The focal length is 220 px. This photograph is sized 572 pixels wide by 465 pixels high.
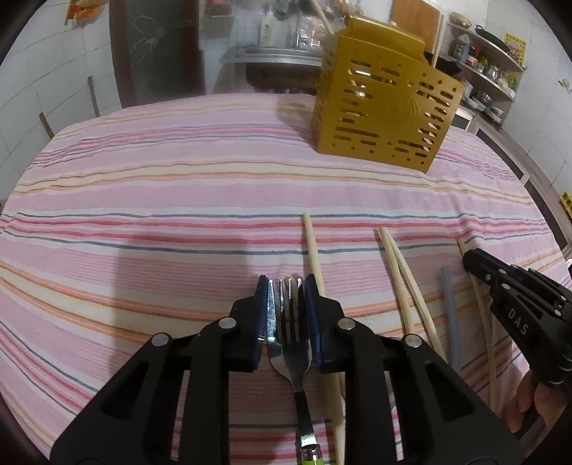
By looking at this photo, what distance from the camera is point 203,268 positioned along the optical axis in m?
0.131

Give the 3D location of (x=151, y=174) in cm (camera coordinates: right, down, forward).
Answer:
(-12.8, -5.1, 17.7)

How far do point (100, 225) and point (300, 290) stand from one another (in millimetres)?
167

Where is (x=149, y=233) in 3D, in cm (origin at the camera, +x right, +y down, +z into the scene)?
(-10.0, 0.4, 14.0)

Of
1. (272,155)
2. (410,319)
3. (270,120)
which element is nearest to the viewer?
(410,319)

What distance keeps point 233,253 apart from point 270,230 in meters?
0.030

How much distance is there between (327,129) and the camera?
207mm

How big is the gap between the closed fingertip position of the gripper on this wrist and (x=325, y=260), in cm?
3.2

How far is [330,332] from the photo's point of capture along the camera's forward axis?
0.072 m

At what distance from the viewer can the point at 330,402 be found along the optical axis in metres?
0.088

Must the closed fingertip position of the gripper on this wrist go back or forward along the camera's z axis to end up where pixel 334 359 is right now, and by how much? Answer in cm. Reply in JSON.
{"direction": "back", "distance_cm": 7.0}

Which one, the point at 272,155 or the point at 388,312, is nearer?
the point at 388,312

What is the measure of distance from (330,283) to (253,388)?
77mm

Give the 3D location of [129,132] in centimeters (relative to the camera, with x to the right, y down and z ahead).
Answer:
(-21.4, -13.1, 22.5)

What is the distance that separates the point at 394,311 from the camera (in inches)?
4.80

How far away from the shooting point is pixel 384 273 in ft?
0.456

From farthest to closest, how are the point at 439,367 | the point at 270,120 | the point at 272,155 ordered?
the point at 270,120, the point at 272,155, the point at 439,367

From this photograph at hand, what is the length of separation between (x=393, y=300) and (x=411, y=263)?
0.037m

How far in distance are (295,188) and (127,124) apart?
0.279 metres

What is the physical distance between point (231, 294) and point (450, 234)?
7.69 inches

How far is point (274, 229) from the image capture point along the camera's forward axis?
154 mm

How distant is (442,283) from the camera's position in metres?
0.136

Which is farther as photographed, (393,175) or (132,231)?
(393,175)

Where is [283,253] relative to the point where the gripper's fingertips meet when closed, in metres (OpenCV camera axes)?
(-0.002, -0.018, 0.013)

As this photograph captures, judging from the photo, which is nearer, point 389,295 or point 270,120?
point 389,295

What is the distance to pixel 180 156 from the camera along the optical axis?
0.643 feet

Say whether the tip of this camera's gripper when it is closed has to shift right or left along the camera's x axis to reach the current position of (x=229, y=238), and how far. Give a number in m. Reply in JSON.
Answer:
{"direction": "left", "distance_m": 0.038}
